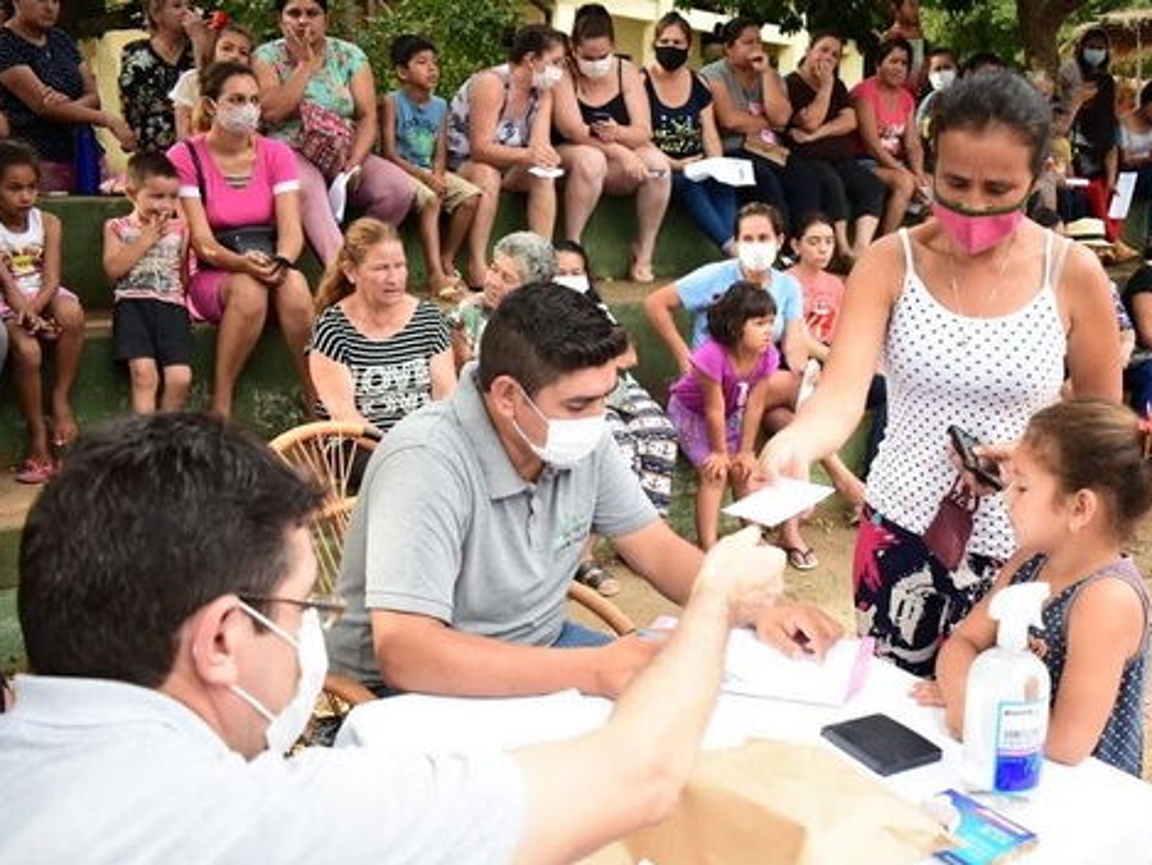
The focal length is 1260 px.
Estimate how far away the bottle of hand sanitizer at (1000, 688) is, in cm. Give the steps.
Edges: (1018, 583), (1002, 794)
Actual size across the view ~ 29.6 cm
Size in pixels = sqrt((1018 - 1002)**2 + (794 - 583)**2) = 212 px
Distance from the camera = focal length * actual size / size in pixels = 1260 * 29.6 / 212 = 175.9 cm
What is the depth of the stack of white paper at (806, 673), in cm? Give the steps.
Edges: (726, 661), (869, 672)
Actual size across the view ~ 24.2 cm
Size in pixels = sqrt((869 - 726)**2 + (672 - 661)**2) = 143 px
Distance from the camera = focal length * actual size / size in pixels = 1260 * 24.2 / 143 = 213.2 cm
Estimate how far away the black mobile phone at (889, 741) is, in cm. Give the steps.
Edges: (821, 731), (941, 756)
Actual size across the view ~ 18.6 cm
Size in pixels = sqrt((941 - 821)**2 + (756 - 731)**2) = 123 px
Distance from the camera = focal length * actual size / size in pixels = 1260 * 18.6 / 123 = 190.5 cm
